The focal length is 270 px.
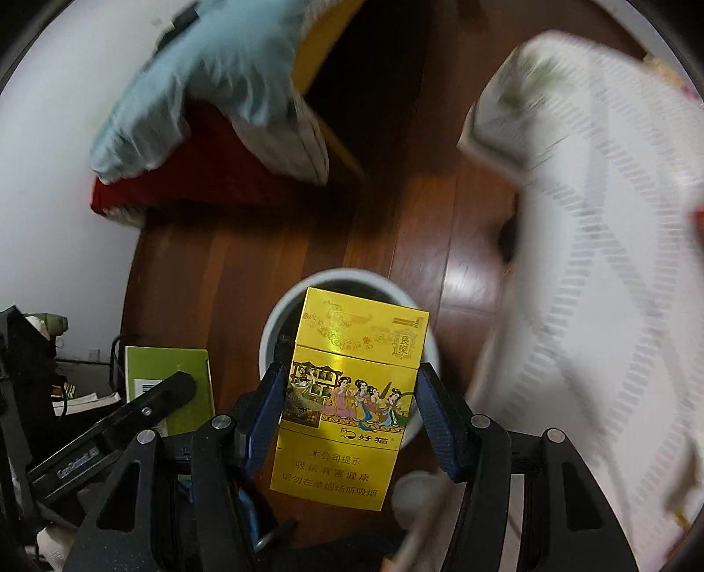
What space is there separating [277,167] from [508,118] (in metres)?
0.430

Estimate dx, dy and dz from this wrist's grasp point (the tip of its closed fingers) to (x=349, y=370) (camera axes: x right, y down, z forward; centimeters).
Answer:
(-0.2, -0.7, -2.0)

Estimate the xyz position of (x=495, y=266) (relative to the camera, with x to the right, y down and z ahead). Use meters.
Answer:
(0.294, -0.064, 0.503)

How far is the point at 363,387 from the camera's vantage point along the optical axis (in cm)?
10.8

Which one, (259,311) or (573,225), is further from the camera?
(259,311)

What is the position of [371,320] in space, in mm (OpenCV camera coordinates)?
(8, 10, 114)

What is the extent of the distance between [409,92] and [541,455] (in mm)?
924

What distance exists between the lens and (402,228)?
60.8 cm

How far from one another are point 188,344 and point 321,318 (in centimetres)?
104.8

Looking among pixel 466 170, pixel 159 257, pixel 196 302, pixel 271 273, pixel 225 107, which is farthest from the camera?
pixel 159 257

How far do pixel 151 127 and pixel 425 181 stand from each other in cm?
62.9

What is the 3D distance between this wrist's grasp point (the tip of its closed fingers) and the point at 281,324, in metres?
0.278

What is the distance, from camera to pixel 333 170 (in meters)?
0.608

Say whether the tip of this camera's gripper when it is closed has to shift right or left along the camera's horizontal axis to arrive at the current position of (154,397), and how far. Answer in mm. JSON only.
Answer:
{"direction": "left", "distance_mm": 116}

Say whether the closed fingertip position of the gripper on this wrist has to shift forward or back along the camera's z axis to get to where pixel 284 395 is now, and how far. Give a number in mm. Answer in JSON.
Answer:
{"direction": "back", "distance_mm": 23}

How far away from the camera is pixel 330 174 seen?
63.1cm

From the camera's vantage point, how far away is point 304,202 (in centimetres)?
75.8

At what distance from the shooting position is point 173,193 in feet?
2.573

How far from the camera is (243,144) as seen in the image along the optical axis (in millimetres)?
439

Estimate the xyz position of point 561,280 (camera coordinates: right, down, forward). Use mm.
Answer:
(97, -8, 98)

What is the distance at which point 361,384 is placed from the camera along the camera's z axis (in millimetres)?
108

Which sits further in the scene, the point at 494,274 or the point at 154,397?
the point at 494,274

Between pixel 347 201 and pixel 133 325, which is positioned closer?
pixel 347 201

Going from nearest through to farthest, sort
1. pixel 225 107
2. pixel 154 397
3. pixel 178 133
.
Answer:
pixel 154 397 → pixel 225 107 → pixel 178 133

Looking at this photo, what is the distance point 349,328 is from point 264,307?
699 mm

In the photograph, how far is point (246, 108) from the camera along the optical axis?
30.9cm

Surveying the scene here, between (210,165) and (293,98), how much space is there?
1.083ft
